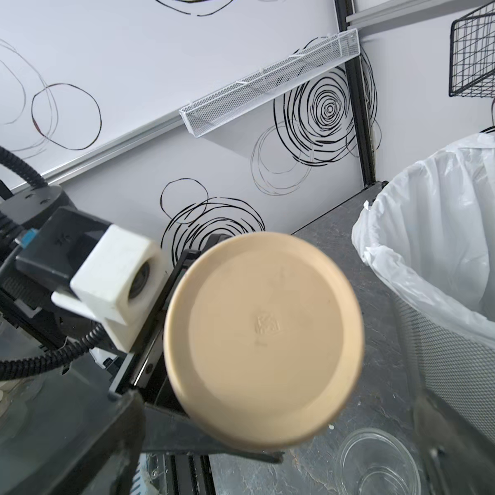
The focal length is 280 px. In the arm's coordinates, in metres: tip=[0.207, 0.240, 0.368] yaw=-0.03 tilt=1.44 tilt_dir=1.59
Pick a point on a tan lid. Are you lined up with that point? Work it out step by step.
Tan lid: at (263, 337)
Going straight down, the gripper lands at: (286, 414)
Error right in the image ≈ -0.006 m
Error up in the image ≈ 0.023 m
Image right, in the arm's axes = (cos(yaw), sin(yaw)) = (cos(-0.03), sin(-0.03)) = (1.000, -0.030)
Image up, in the arm's axes = (-sin(yaw), cos(yaw)) = (0.030, 1.000)
Move = error right * image right + error up * image up = -0.006 * (1.000, -0.030) + 0.023 * (0.030, 1.000) = (-0.005, 0.023) m
New position = tip + move = (0.207, 0.240) + (-0.005, 0.023) = (0.202, 0.263) m
Distance to move = sqrt((-0.005)^2 + 0.023^2) = 0.024 m
Lined up (within 0.02 m)? 0.024 >= 0.02, so no
